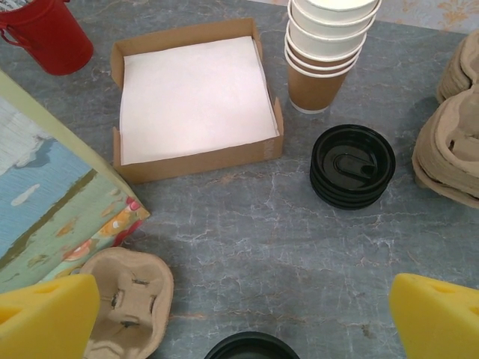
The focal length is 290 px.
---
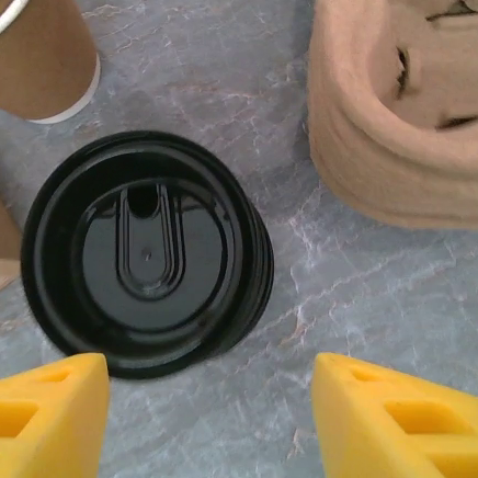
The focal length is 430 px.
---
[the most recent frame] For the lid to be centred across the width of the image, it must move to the right.
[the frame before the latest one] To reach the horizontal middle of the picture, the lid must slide left.
